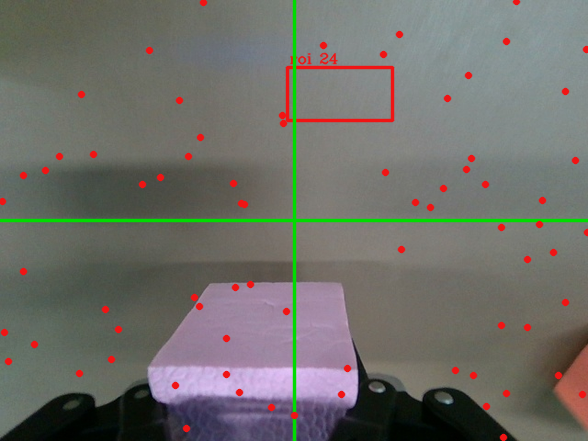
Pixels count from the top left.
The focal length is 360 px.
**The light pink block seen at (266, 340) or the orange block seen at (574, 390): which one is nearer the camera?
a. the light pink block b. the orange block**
a

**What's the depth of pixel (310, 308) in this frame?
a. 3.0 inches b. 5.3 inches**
b

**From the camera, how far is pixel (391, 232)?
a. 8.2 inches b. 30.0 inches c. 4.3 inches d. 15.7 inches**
a

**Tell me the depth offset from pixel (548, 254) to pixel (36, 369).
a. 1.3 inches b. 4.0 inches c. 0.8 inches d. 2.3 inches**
a

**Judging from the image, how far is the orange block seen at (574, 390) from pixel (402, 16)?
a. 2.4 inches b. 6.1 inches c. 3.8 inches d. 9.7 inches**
d

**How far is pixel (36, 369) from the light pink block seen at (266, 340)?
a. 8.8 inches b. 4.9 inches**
a

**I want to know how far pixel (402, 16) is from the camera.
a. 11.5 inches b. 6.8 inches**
b

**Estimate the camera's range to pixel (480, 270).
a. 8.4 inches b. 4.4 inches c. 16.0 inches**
a

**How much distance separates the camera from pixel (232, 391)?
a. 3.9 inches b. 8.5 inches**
a

